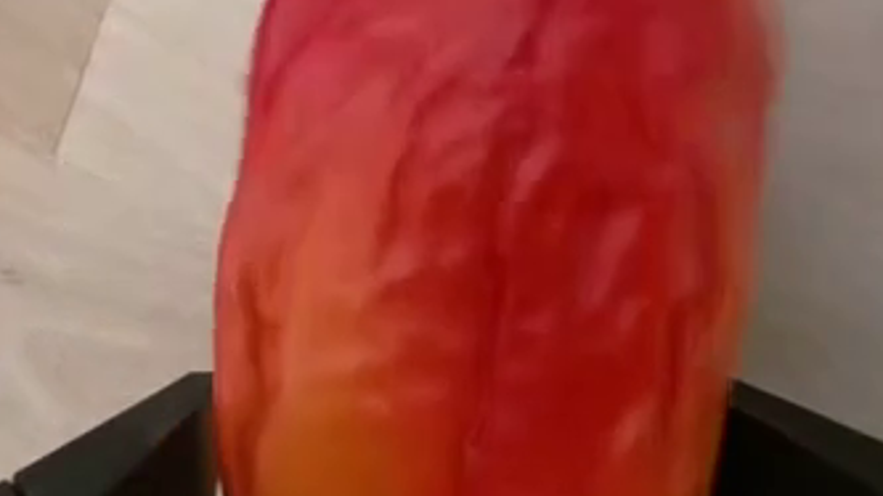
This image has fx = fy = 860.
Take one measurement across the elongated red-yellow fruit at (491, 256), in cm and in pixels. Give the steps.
True span ≈ 4.6 cm
Endpoints: (226, 228), (749, 284)
Span in the image = √((749 - 226)² + (284 - 228)²) = 526 px
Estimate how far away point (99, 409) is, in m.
0.154
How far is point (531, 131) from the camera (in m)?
0.066
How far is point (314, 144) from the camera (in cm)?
7.0
